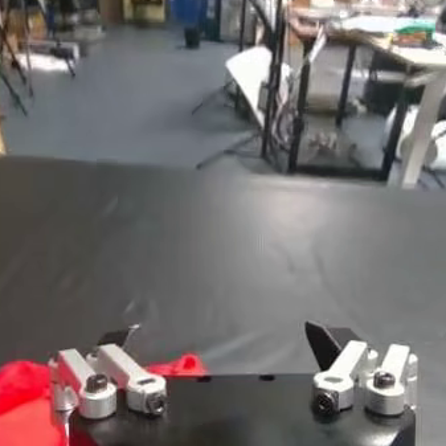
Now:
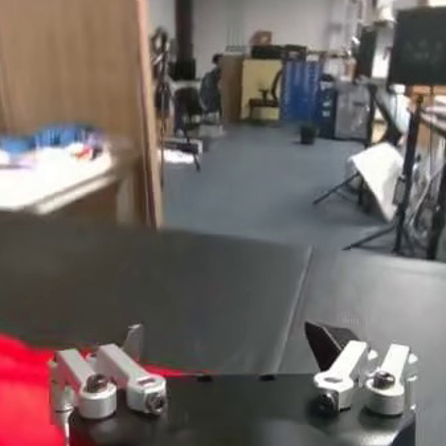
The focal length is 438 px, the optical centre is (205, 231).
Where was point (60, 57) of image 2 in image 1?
out of view
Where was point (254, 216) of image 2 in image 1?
[130, 127]
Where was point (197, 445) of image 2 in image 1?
on the gripper
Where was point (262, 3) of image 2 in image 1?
out of view
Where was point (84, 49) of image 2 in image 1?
out of view
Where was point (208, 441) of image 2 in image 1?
on the gripper
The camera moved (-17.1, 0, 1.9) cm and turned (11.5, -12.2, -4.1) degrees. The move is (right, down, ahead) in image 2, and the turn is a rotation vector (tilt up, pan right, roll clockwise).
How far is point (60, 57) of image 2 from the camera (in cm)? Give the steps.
Same point in image 1: out of view, so can't triangulate
Depth by eye ≈ 141.8 cm
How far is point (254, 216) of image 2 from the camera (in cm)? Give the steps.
Same point in image 1: (130, 127)
Lens distortion: small
Without the rotation = (130, 127) rotated by (-11.5, 12.2, 4.1) degrees = (229, 216)
Parallax in x = 229 − 254 = -25 px
Pixels from centre = 229 − 205 = 24 px
Depth = (focal length × move right − pixels from centre × move ahead) ÷ parallax = (438 × (-17.1) − 24 × 1.9) ÷ (-25) = (-7489.8 − 45.6) ÷ (-25) = -7535.4 ÷ (-25) = 301.4 cm
